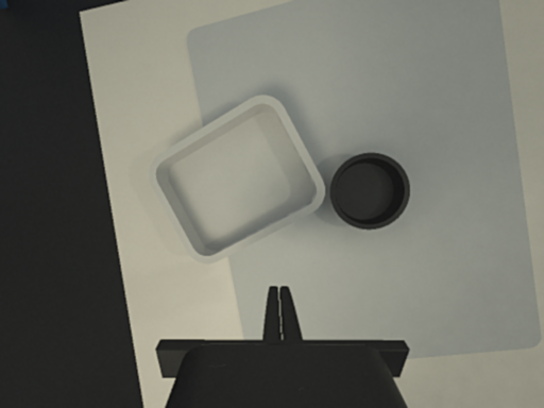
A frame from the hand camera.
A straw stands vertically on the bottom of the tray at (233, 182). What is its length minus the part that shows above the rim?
0.8 inches.
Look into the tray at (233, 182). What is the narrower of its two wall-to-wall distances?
4.0 inches.
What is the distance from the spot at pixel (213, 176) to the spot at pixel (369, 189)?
6.1 inches.
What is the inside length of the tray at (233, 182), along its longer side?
5.1 inches.
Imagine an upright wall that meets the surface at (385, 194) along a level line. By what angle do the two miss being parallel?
90°.
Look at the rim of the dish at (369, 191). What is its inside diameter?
2.4 inches.
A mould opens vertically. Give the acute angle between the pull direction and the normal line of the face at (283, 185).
0°.
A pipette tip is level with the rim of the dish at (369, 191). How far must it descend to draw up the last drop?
0.6 inches.
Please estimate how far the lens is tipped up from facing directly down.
7°.
